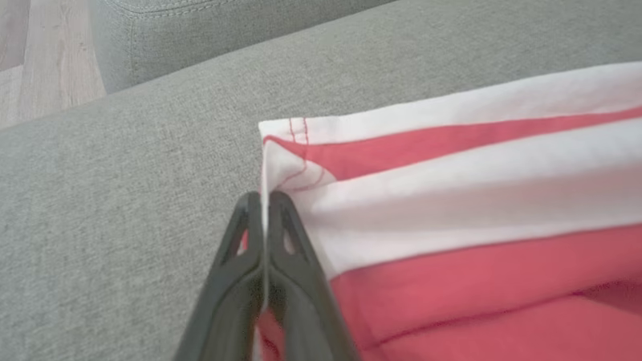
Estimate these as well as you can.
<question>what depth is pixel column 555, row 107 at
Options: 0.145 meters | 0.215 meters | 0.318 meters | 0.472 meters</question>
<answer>0.145 meters</answer>
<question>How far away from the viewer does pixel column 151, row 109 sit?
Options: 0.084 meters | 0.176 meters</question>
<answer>0.176 meters</answer>
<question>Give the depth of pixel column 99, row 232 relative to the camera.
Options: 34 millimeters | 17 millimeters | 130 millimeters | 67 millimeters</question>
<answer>130 millimeters</answer>
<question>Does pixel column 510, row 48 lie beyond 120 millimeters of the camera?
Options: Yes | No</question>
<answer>Yes</answer>
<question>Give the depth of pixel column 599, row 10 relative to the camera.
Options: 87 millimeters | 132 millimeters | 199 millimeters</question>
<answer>199 millimeters</answer>
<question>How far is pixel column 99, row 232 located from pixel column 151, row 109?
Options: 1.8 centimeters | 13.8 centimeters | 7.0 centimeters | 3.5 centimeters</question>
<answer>7.0 centimeters</answer>
